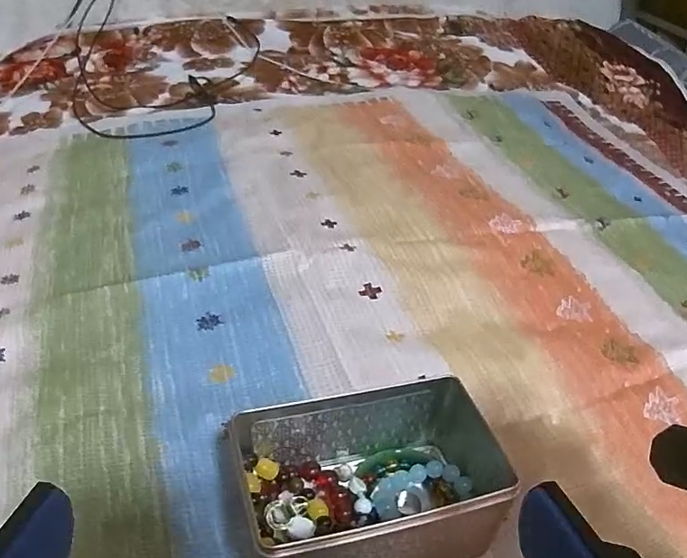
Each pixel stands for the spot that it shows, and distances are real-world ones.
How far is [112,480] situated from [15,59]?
0.930 metres

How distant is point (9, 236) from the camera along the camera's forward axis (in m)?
0.530

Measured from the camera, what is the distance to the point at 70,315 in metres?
0.439

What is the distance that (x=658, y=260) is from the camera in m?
0.587

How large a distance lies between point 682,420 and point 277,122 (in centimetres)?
64.3

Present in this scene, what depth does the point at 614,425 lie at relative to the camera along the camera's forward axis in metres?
0.387

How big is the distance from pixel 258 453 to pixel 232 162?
445 millimetres

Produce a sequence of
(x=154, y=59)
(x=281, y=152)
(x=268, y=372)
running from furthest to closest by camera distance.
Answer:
(x=154, y=59) → (x=281, y=152) → (x=268, y=372)

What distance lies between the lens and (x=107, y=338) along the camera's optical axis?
423 millimetres

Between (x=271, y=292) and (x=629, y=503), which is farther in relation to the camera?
(x=271, y=292)

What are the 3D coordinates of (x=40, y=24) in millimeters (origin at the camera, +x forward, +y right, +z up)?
(889, -575, 518)

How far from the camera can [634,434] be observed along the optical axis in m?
0.380

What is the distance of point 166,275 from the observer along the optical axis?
0.497m

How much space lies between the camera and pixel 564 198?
68.2cm

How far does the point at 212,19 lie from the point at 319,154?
50.7 centimetres

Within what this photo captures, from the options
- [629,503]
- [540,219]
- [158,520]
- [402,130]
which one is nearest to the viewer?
[158,520]

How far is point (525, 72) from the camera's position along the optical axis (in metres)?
1.038

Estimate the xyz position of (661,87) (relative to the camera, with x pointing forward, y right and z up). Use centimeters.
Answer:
(108.1, 73.7, 45.6)

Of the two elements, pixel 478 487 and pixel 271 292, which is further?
pixel 271 292

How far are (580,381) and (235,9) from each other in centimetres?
96.0

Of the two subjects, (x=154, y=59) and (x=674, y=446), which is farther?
(x=154, y=59)

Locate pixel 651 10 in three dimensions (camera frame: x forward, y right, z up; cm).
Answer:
(116.4, 80.8, 71.5)

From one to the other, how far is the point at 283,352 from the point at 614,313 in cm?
32.3
